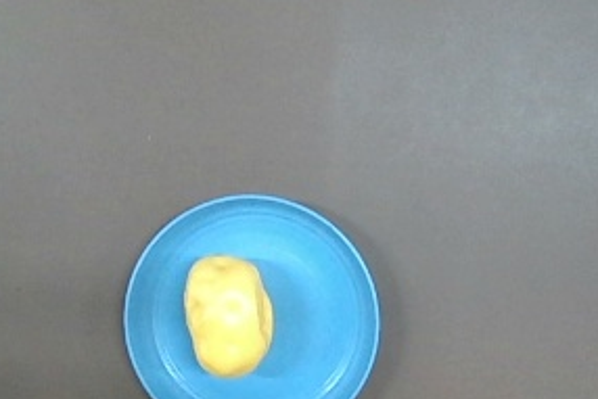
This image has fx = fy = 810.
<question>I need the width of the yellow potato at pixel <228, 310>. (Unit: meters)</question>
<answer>0.063</answer>
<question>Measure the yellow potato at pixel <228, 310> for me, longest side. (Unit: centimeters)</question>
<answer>8.9</answer>
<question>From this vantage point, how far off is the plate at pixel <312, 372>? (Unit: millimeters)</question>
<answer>646</answer>
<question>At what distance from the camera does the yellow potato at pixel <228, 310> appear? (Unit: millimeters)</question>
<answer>589</answer>
